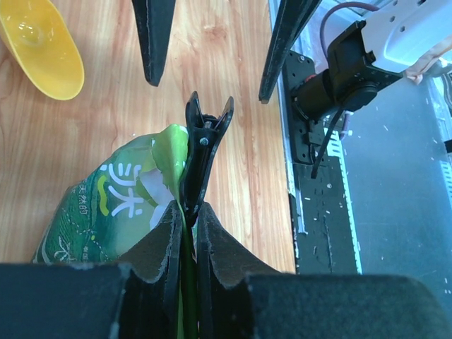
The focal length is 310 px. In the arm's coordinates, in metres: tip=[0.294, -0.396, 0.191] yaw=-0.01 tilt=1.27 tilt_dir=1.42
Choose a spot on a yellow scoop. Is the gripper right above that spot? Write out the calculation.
Yellow scoop: pixel (34, 33)
Where the gripper would land: (114, 245)
Error right in the image ≈ -0.104 m
Error up in the image ≈ 0.200 m
Image right, in the arm's axes = (cos(yaw), sin(yaw)) = (cos(-0.01), sin(-0.01)) = (1.000, -0.010)
Image up, in the arm's axes = (-sin(yaw), cos(yaw)) = (0.010, 1.000)
Move = error right × image right + error up × image up = -0.104 × (1.000, -0.010) + 0.200 × (0.010, 1.000) = (-0.102, 0.201) m
Goal = tip + move = (0.294, -0.396) + (-0.102, 0.201) = (0.192, -0.195) m
Length of the move = √((-0.102)² + 0.201²) = 0.225 m
Lined up (within 0.02 m)? 0.225 ≥ 0.02, so no
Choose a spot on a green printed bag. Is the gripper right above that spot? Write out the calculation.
Green printed bag: pixel (111, 208)
Where the gripper would land: (114, 245)
Error right in the image ≈ -0.030 m
Error up in the image ≈ 0.006 m
Image right, in the arm's axes = (cos(yaw), sin(yaw)) = (cos(-0.01), sin(-0.01)) = (1.000, -0.010)
Image up, in the arm's axes = (-sin(yaw), cos(yaw)) = (0.010, 1.000)
Move = error right × image right + error up × image up = -0.030 × (1.000, -0.010) + 0.006 × (0.010, 1.000) = (-0.030, 0.006) m
Goal = tip + move = (0.294, -0.396) + (-0.030, 0.006) = (0.264, -0.390) m
Length of the move = √((-0.030)² + 0.006²) = 0.031 m
Lined up (within 0.02 m)? 0.031 ≥ 0.02, so no
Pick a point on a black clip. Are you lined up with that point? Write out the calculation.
Black clip: pixel (206, 127)
Where the gripper would land: (114, 245)
Error right in the image ≈ 0.002 m
Error up in the image ≈ 0.037 m
Image right, in the arm's axes = (cos(yaw), sin(yaw)) = (cos(-0.01), sin(-0.01)) = (1.000, -0.010)
Image up, in the arm's axes = (-sin(yaw), cos(yaw)) = (0.010, 1.000)
Move = error right × image right + error up × image up = 0.002 × (1.000, -0.010) + 0.037 × (0.010, 1.000) = (0.002, 0.037) m
Goal = tip + move = (0.294, -0.396) + (0.002, 0.037) = (0.296, -0.359) m
Length of the move = √(0.002² + 0.037²) = 0.037 m
Lined up (within 0.02 m)? 0.037 ≥ 0.02, so no
